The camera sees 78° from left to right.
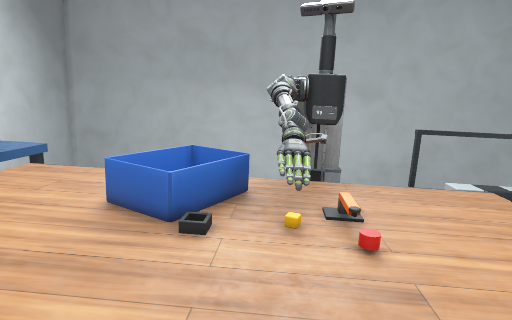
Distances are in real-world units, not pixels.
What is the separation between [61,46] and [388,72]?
4.100 m

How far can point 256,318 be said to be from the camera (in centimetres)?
45.7

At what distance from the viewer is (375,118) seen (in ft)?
12.985

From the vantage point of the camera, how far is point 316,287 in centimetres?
54.0

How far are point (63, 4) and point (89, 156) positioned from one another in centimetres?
195.5

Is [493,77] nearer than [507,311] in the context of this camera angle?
No

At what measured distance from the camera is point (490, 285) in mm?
570

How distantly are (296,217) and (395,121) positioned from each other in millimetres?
3619

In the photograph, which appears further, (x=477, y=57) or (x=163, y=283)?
(x=477, y=57)

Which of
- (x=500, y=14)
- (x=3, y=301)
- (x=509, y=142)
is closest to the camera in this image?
(x=3, y=301)

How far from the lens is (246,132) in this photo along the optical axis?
13.539ft

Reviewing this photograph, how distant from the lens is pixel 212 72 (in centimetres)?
401.9

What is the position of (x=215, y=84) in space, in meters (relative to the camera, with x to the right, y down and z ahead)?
(-0.515, -0.961, 4.044)

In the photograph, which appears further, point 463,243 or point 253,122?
point 253,122

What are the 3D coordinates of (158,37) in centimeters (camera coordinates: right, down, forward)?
(-122.5, -154.0, 399.4)

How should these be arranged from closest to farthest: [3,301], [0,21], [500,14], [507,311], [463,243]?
[3,301] < [507,311] < [463,243] < [0,21] < [500,14]

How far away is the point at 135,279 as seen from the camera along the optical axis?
0.539 metres

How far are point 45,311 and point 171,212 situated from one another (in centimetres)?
34.7

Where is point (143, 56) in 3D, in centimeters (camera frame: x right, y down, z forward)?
(-143.5, -132.0, 405.4)

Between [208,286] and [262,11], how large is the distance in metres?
3.868

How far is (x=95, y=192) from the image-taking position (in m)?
0.989

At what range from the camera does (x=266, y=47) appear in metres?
3.908

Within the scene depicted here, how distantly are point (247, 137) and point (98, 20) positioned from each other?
2.390 metres
